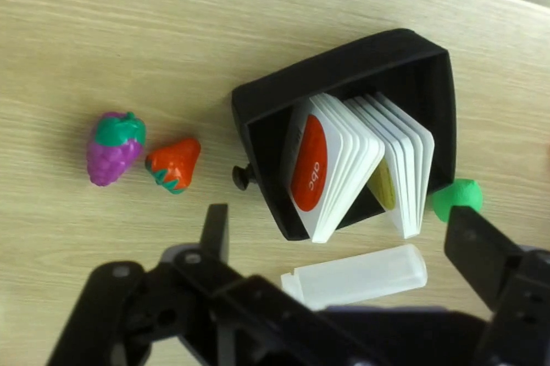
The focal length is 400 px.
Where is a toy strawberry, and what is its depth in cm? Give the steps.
Location: (175, 162)
Endpoints: (168, 144), (185, 188)
Span in pixels = √((185 − 168)² + (188 − 144)²) = 47 px
Real span ≈ 4.1 cm
Depth = focal length × real span / span in pixels = 400 × 4.1 / 47 = 34.9 cm
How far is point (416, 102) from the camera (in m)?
0.39
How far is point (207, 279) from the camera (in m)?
0.11
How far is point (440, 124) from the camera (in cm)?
35.2
